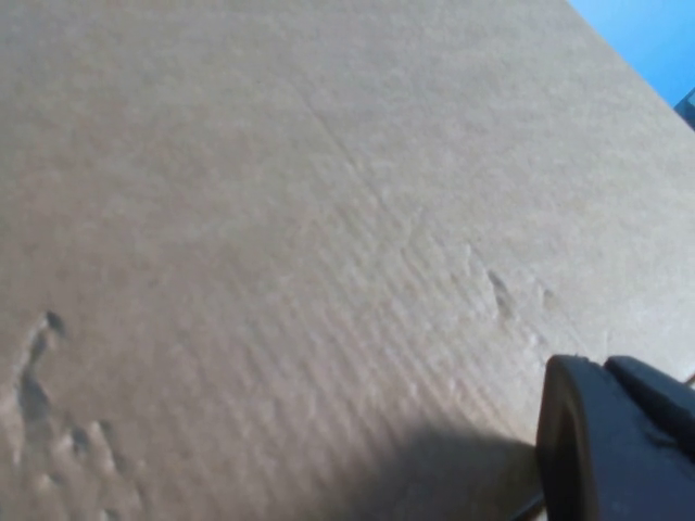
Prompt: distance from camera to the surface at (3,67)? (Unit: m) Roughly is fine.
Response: 0.12 metres

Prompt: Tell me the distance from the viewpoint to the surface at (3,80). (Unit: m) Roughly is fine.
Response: 0.12 metres

